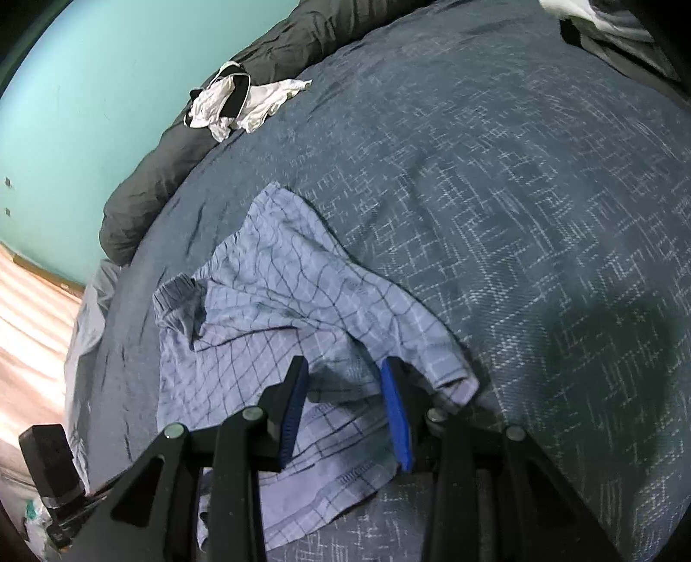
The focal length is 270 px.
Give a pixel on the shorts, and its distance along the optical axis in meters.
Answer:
[281,276], 0.171 meters

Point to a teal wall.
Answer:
(87,87)

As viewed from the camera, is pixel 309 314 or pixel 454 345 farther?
pixel 309 314

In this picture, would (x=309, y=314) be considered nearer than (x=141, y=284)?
Yes

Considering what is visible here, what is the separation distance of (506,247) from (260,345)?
0.15 meters

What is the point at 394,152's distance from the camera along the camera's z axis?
172 millimetres

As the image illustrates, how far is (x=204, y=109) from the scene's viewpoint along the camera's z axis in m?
0.51

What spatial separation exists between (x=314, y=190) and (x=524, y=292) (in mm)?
178

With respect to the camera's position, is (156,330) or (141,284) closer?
(156,330)

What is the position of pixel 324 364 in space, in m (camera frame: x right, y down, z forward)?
(-0.009, 0.033, 0.124)

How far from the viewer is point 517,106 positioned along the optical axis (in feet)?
0.40

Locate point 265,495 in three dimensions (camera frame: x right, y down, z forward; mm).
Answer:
(-48, 122, 123)

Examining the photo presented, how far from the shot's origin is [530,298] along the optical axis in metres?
0.09

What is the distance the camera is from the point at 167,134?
0.63 meters

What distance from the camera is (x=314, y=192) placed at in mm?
210

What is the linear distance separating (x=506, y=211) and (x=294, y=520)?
20.1 centimetres

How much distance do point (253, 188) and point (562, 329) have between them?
13.47 inches

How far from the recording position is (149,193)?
668mm

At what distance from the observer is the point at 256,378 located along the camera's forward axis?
14.9 cm
